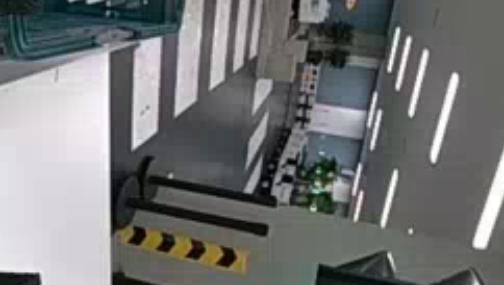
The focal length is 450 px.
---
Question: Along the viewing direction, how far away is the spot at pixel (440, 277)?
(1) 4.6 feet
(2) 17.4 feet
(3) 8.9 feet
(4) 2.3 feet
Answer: (3)

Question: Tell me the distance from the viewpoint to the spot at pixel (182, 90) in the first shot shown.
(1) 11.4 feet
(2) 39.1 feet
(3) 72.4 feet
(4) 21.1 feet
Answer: (1)

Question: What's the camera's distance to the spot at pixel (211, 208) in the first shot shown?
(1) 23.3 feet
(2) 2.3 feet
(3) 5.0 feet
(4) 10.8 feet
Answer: (4)

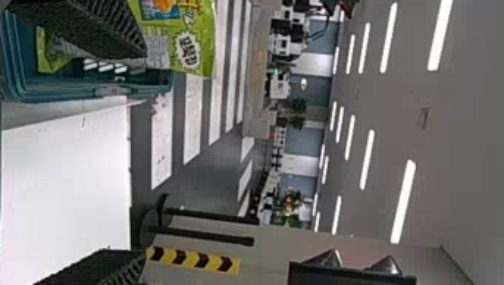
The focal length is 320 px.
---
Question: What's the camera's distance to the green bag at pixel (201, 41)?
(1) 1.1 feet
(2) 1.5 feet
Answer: (2)

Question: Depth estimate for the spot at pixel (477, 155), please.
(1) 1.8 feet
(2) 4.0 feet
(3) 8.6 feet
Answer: (3)

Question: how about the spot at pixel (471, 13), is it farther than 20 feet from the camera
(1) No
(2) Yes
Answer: (1)

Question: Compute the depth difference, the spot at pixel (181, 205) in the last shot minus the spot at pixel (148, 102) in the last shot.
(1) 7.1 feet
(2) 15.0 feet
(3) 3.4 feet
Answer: (3)

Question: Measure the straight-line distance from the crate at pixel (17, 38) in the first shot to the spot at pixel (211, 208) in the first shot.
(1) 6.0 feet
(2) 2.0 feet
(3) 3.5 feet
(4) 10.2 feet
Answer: (4)

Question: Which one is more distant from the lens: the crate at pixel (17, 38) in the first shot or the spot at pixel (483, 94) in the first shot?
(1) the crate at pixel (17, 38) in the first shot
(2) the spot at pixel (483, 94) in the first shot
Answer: (2)

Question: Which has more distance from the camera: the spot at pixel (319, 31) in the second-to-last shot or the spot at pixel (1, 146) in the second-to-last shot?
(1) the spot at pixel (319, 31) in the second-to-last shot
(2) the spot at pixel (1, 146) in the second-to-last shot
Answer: (1)

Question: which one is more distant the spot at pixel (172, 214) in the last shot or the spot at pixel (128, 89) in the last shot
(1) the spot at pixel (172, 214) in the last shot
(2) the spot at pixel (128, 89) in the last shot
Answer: (1)

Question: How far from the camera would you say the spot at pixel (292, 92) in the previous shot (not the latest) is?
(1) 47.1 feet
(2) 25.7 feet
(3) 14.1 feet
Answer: (1)

